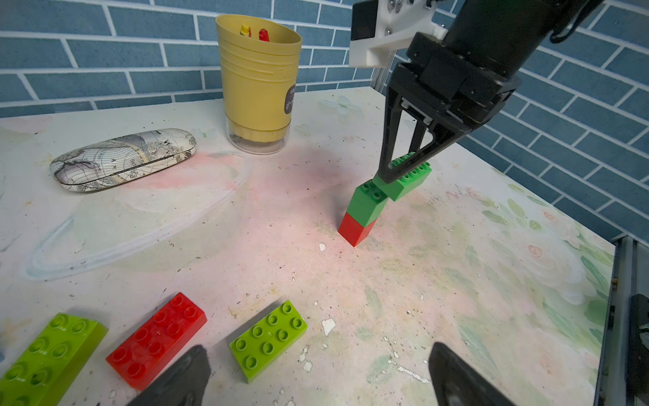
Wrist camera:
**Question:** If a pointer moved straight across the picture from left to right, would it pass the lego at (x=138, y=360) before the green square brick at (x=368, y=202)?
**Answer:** yes

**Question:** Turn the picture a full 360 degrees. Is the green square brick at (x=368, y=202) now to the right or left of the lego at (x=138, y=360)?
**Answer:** right

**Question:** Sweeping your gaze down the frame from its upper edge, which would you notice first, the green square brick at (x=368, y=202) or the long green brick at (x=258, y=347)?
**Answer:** the green square brick

